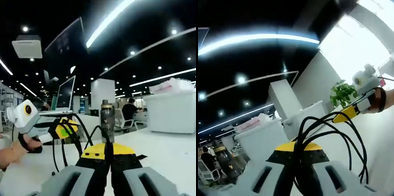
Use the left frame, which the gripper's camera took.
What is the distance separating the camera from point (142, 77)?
16.012ft

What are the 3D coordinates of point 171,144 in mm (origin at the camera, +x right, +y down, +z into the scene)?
(348, 231, 322)

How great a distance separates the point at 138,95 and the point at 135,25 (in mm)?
4183

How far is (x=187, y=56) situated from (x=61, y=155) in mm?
4598

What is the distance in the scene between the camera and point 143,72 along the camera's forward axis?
4.414 meters

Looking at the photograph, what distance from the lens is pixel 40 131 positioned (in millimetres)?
184

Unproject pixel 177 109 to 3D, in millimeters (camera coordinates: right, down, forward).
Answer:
(469, 72, 418)

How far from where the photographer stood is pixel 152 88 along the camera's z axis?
68.5 cm

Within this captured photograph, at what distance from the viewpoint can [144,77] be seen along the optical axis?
4815 mm

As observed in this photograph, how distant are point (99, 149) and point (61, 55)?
32.24 inches

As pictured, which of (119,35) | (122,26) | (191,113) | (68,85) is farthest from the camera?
(119,35)

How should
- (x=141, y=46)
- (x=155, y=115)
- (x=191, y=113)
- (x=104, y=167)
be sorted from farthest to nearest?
(x=141, y=46), (x=155, y=115), (x=191, y=113), (x=104, y=167)

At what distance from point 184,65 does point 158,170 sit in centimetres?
501.1

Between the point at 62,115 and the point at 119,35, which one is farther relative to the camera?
the point at 119,35

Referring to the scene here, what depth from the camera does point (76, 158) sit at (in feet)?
1.048

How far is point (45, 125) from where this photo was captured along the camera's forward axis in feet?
0.697

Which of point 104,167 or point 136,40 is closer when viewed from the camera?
point 104,167

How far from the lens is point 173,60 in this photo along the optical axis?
114.04 inches

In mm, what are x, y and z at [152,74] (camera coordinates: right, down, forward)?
(2932, -1273, 4479)

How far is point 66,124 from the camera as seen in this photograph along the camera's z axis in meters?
0.198

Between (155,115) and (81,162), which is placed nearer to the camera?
(81,162)

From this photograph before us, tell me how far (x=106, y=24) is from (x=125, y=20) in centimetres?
67.7

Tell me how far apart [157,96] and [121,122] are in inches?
83.25
